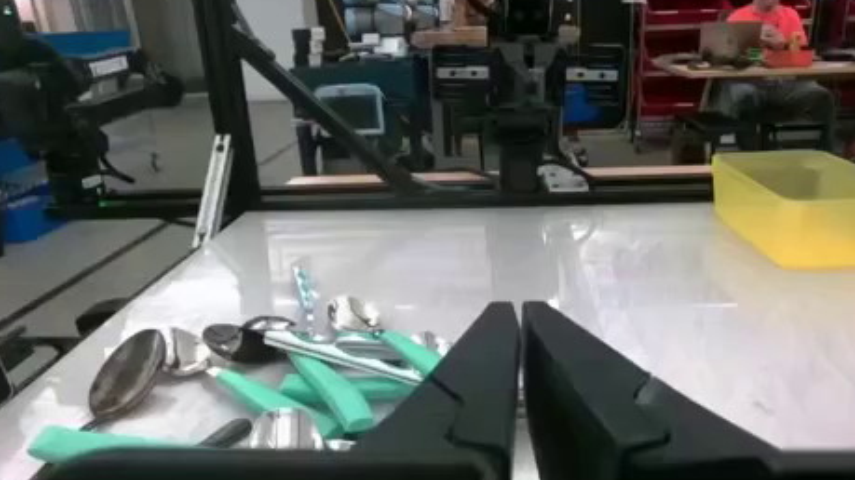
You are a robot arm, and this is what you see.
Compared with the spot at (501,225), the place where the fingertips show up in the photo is lower.
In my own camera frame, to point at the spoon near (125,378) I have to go down.
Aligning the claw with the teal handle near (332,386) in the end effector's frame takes 88 mm left and 170 mm down.
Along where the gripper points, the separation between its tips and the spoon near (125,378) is 234 mm.
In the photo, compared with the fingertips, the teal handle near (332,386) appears lower.
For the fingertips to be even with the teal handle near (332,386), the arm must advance 216 mm.
